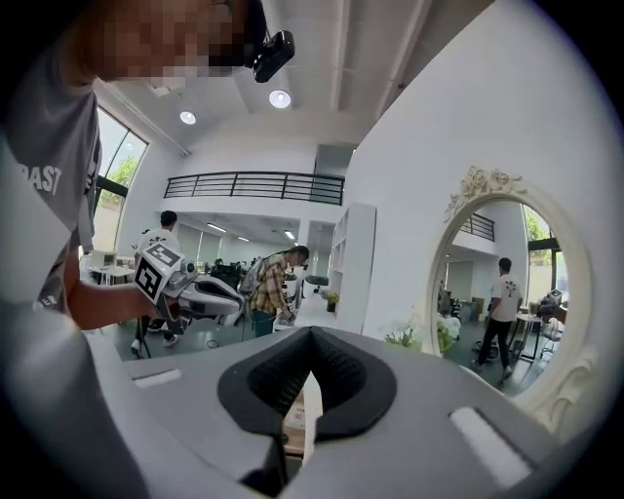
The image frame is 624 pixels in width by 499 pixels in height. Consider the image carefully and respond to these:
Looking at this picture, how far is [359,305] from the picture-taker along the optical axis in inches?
47.42

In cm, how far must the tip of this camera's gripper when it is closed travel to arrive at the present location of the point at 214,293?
25.0

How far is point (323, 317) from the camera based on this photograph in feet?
4.765

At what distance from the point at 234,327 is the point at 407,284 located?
2.715 metres

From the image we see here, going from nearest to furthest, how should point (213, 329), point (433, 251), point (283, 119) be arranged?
point (433, 251) → point (213, 329) → point (283, 119)

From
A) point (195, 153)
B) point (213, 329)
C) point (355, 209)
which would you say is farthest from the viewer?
point (195, 153)

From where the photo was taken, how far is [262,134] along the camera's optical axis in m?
3.561

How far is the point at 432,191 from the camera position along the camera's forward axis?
54.5 cm

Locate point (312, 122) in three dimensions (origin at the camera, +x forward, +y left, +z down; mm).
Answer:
(3256, 3, -3564)

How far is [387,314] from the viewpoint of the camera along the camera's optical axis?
0.821m

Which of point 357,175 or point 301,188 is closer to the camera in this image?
point 357,175

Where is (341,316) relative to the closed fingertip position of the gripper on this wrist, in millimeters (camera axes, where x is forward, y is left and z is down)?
(1093, -259, 501)

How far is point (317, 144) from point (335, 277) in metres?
4.016

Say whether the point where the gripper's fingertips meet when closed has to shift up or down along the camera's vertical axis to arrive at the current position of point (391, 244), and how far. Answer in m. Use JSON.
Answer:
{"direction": "up", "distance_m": 0.108}

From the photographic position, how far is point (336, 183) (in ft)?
11.898

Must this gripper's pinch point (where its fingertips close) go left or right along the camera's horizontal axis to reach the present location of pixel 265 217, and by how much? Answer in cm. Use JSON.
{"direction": "left", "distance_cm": 117.4}

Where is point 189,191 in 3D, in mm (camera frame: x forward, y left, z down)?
(3524, 3744, -1855)

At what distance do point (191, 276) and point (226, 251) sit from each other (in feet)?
19.596

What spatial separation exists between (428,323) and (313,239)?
398.9cm

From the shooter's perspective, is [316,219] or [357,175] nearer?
[357,175]

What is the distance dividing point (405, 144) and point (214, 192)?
4.519 meters

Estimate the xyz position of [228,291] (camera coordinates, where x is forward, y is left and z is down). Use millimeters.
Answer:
(255, 161, 76)

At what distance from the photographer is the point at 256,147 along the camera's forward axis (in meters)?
3.749

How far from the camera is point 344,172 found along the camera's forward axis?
430.7 centimetres

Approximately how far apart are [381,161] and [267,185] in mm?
3111

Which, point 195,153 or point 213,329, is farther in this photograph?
point 195,153

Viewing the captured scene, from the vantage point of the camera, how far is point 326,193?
3.582m
